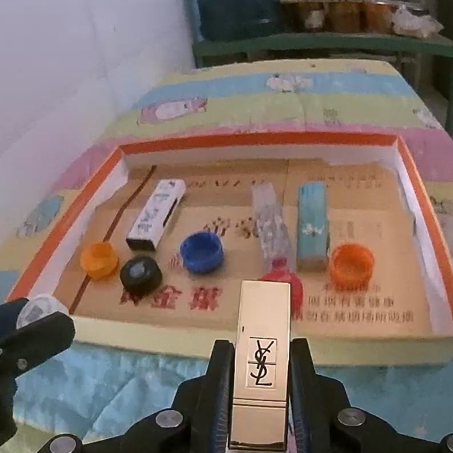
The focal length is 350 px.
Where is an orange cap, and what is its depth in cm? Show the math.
Position in the image: (350, 260)
Endpoints: (329, 267), (373, 267)
Size in pixels = 373 - 329 = 44 px
Actual size ≈ 3.0 cm
Distance from the camera = focal length · actual size / size in pixels = 350 · 3.0 / 44 = 23.9 cm
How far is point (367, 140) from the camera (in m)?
0.320
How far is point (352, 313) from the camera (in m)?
0.213
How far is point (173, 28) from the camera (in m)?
0.741
